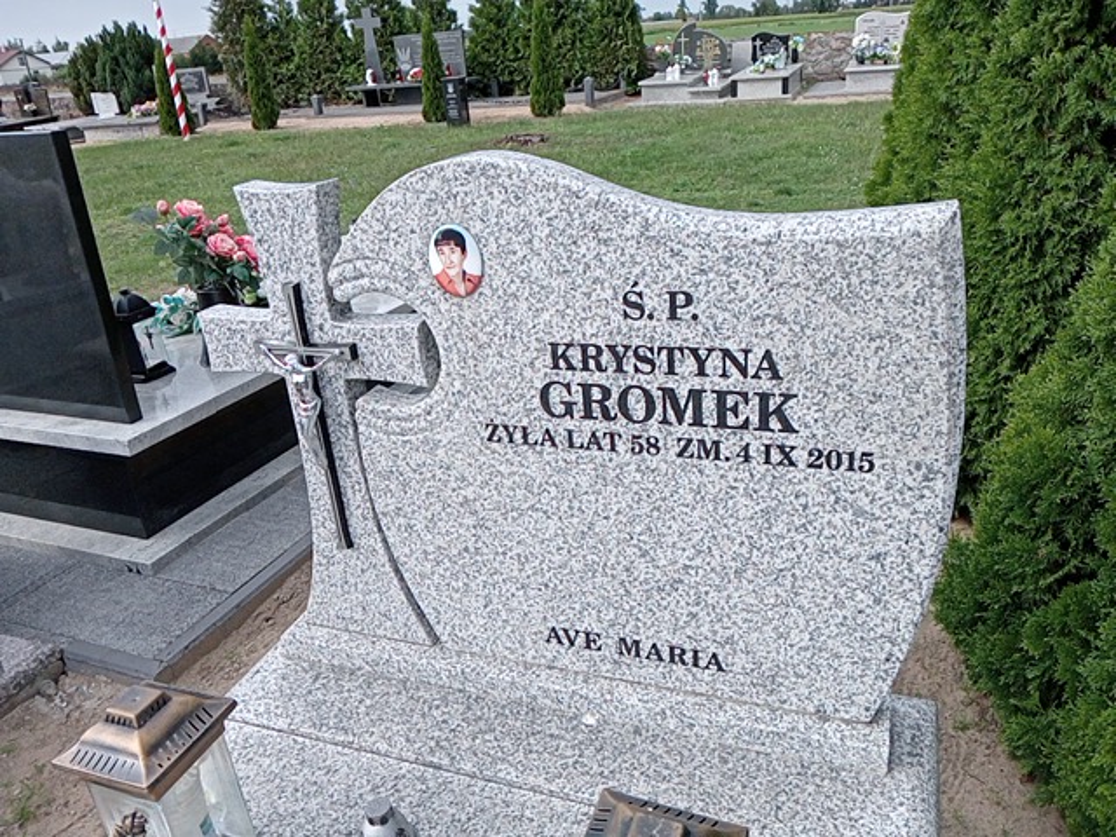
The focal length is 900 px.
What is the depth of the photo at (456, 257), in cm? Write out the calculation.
Opposite edges: (455, 225), (455, 297)
Actual span ~ 9.5 cm
Span in the image = 297 - 225 = 72 px
Distance from the camera = focal length * actual span / span in the image = 900 * 9.5 / 72 = 118.8 cm
